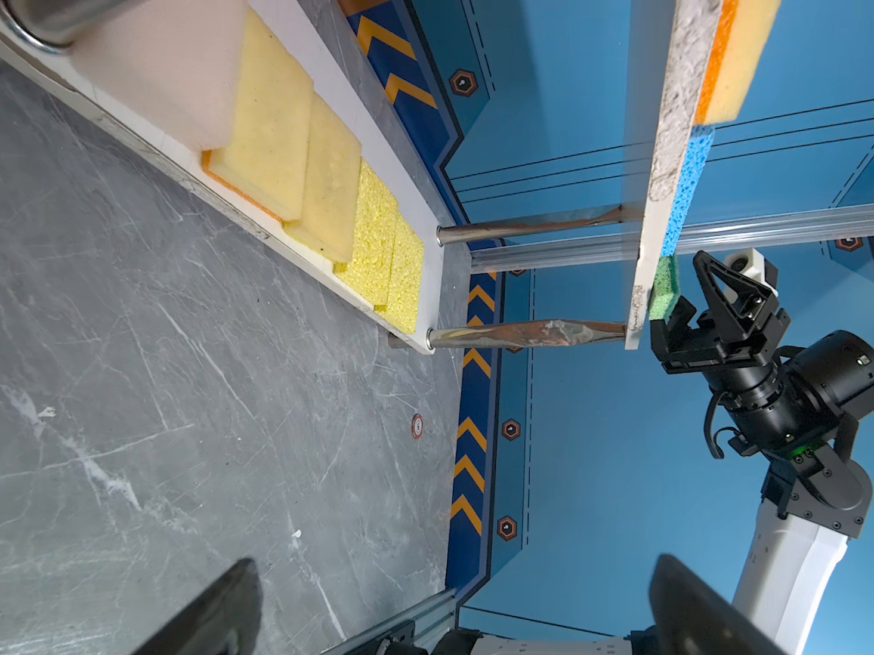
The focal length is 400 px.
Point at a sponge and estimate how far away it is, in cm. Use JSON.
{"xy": [323, 229], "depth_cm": 33.8}
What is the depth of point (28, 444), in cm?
22.7
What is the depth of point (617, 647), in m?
0.459
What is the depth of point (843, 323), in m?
0.765
